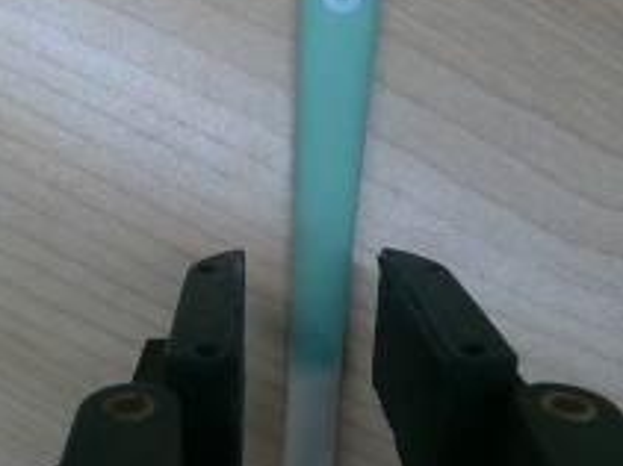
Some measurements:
In this image, the depth of the surface at <69, 290> is roughly 12.0 cm.
The camera's distance to the surface at <373, 13> comes out to 12.2 cm.
The range from the camera to the utensil at <335, 131> is 12.0 cm.
Seen from the camera, the surface at <432, 63> lies at a depth of 12.9 cm.
A straight line from the surface at <432, 63> to the utensil at <335, 131> would be 2.5 cm long.
Comparing the surface at <618, 255> and the surface at <432, 437>, the more distant object is the surface at <618, 255>.
Taking the surface at <208, 322> as the reference, the surface at <574, 340> is farther away by 5.1 cm.
The actual distance between the surface at <69, 290> and the surface at <373, 13> is close to 7.8 cm.
